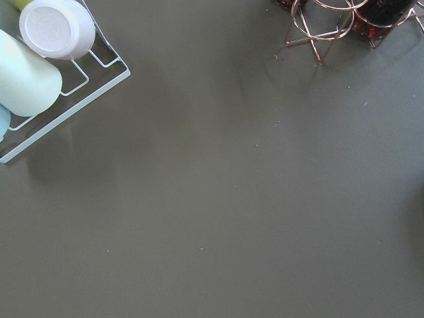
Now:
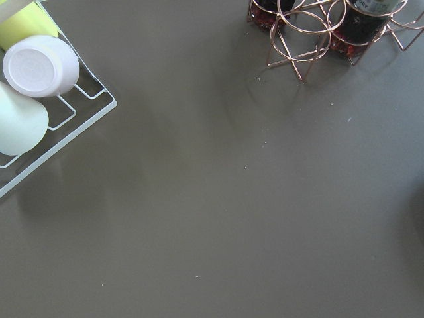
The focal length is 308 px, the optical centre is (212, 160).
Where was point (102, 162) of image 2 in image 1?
[112, 131]
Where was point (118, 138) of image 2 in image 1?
[130, 108]
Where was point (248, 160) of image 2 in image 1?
[259, 138]
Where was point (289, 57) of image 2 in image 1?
[308, 35]
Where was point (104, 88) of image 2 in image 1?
[118, 57]
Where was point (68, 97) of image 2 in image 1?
[82, 63]
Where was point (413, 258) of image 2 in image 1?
[419, 246]
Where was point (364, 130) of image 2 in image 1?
[380, 116]
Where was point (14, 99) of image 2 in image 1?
[30, 57]
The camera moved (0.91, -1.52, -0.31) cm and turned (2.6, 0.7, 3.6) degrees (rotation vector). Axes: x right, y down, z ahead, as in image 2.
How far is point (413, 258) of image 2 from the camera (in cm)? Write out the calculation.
Same point in image 1: (419, 246)
Lens distortion: small
With the camera's turn undone = (419, 246) rotated by (-2.6, -0.7, -3.6) degrees = (422, 247)
Parallax in y = 247 - 258 = -11 px
Pixels from centre = 247 - 160 = 87 px
Depth = (focal length · move down - pixels from centre · move ahead) / parallax = (308 · (-1.52) - 87 · (-0.31)) / (-11) = (-468.16 - (-26.97)) / (-11) = -441.19 / (-11) = 40.1 cm
